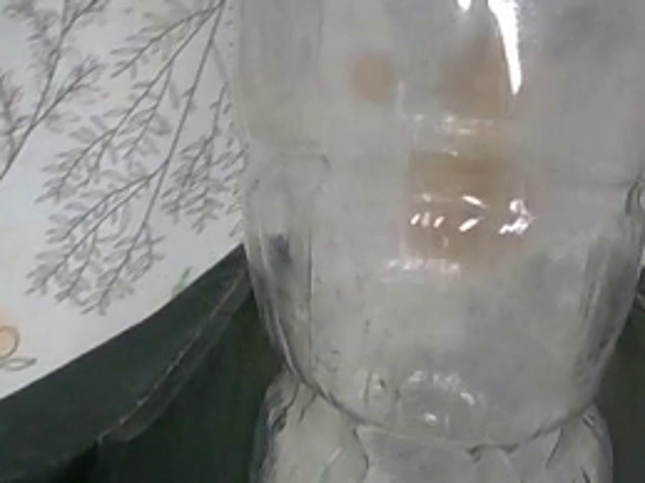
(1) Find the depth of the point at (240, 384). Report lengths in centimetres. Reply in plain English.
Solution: 11.3 cm.
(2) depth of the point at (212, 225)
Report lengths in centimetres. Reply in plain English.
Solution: Somewhere near 30.2 cm.
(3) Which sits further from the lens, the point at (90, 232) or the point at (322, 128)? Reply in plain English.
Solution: The point at (90, 232) is further away.
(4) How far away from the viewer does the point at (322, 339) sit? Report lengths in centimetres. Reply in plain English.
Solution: It's roughly 9.9 cm from the lens.
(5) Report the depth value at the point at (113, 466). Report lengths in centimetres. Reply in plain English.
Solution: I'd estimate 7.4 cm.
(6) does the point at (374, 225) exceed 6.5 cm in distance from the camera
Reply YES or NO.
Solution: YES
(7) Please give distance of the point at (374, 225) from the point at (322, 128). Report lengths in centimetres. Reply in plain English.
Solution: Estimated: 1.1 cm.
